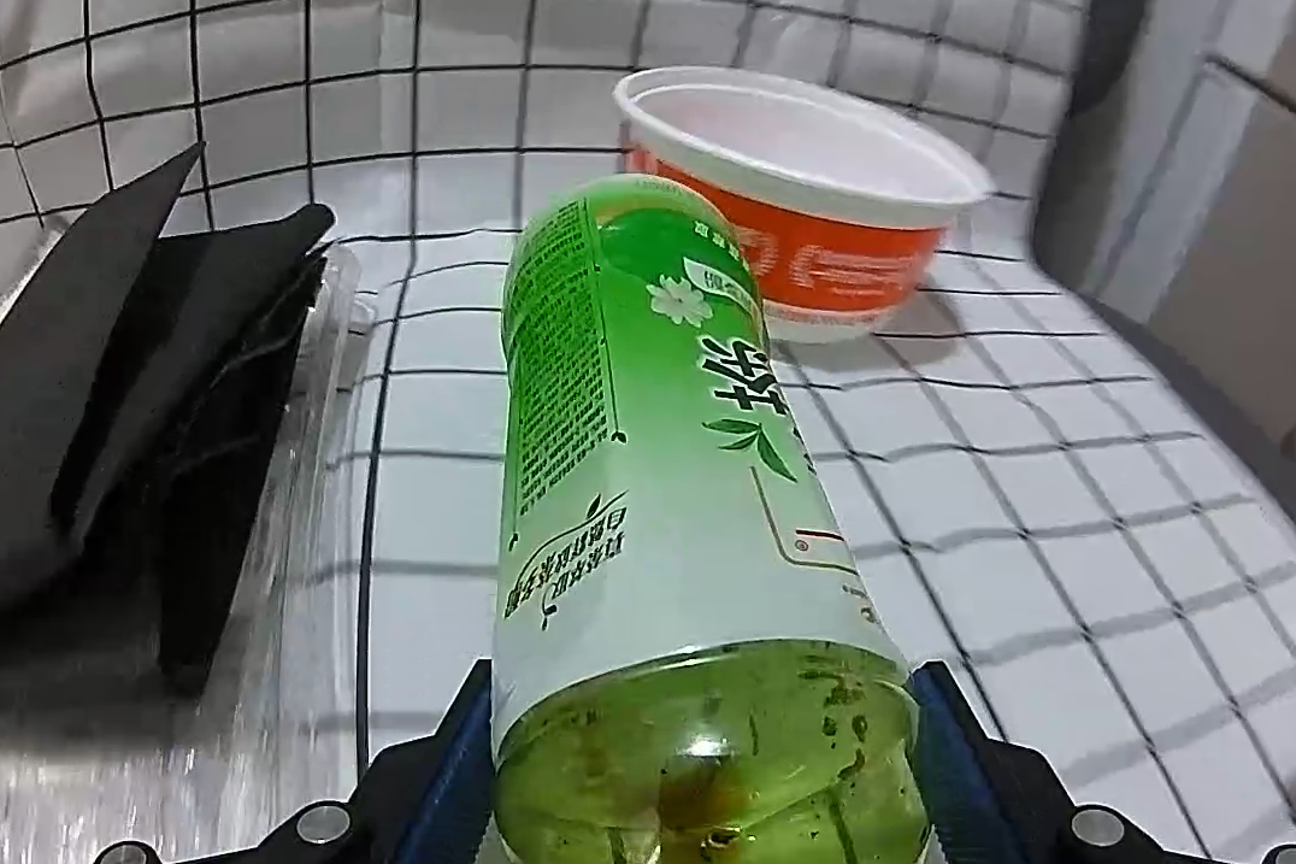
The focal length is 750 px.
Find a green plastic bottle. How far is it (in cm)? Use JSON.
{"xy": [711, 813], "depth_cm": 8.5}
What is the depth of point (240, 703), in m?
0.126
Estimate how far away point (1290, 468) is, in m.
0.276
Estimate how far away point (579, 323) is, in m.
0.141
